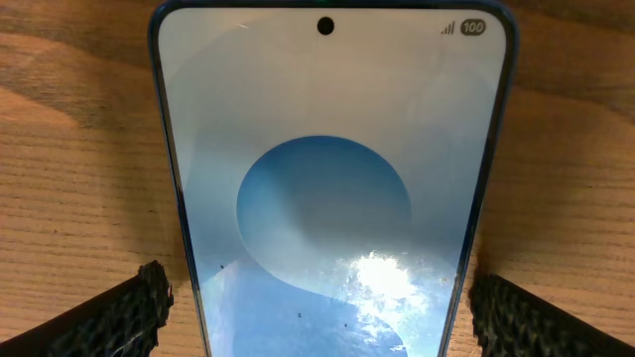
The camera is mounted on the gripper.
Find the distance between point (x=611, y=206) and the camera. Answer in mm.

83 millimeters

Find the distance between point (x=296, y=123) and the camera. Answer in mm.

71 millimeters

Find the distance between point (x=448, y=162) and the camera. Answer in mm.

74 millimeters

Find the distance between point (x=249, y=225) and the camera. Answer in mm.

83 millimeters

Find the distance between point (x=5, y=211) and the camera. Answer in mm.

95 millimeters

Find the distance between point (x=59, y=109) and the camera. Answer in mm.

82 millimeters

